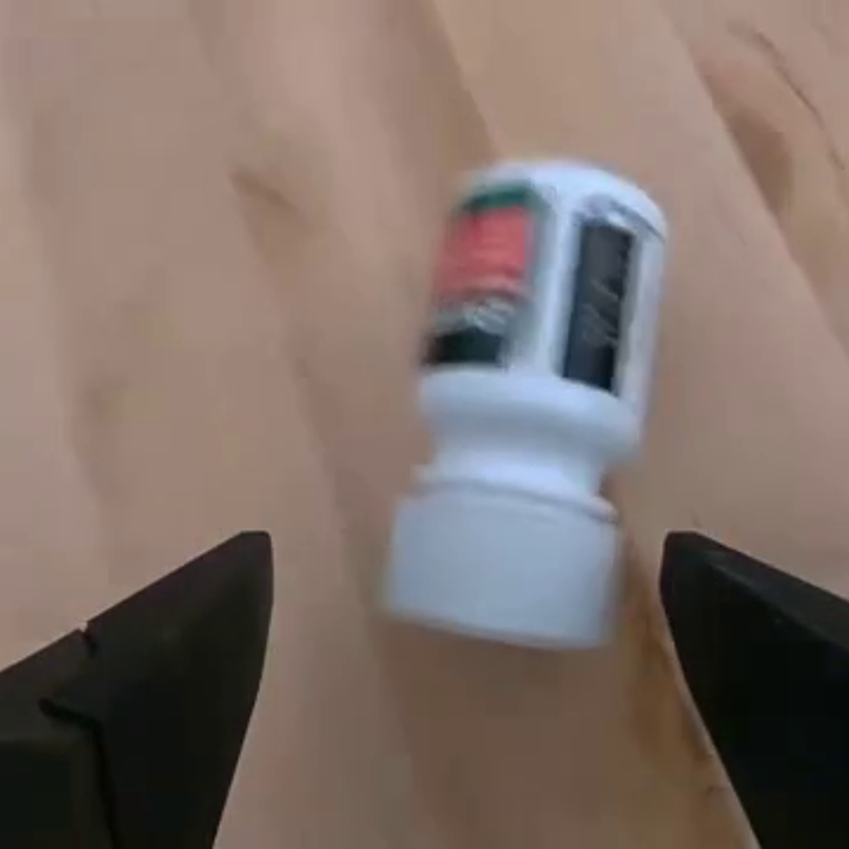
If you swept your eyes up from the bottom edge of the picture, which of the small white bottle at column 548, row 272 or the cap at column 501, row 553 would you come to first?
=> the cap
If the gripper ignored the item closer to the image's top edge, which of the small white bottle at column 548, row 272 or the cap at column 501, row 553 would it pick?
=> the cap
